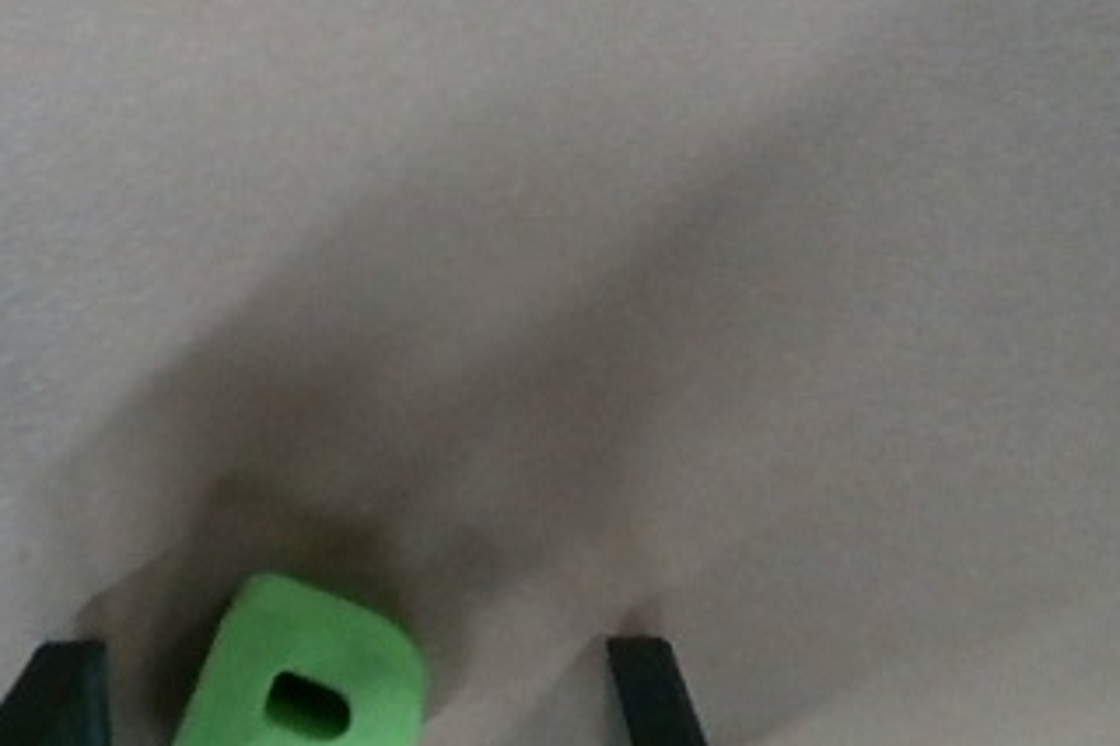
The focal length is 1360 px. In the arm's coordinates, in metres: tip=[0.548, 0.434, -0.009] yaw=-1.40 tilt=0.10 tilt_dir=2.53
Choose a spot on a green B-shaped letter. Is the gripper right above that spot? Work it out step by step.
Green B-shaped letter: at (306, 716)
Where the gripper would land: (353, 698)
Error right in the picture ≈ -0.004 m
Error up in the picture ≈ 0.005 m
Picture right, in the arm's axes = (cos(yaw), sin(yaw)) = (cos(-1.40), sin(-1.40)) = (0.170, -0.985)
Picture up, in the arm's axes = (-sin(yaw), cos(yaw)) = (0.985, 0.170)
Move = error right × picture right + error up × picture up = -0.004 × (0.170, -0.985) + 0.005 × (0.985, 0.170) = (0.004, 0.005) m
New position = tip + move = (0.548, 0.434) + (0.004, 0.005) = (0.552, 0.439) m
Length of the move = √(0.004² + 0.005²) = 0.006 m
Lined up (within 0.02 m)? 0.006 < 0.02, so yes
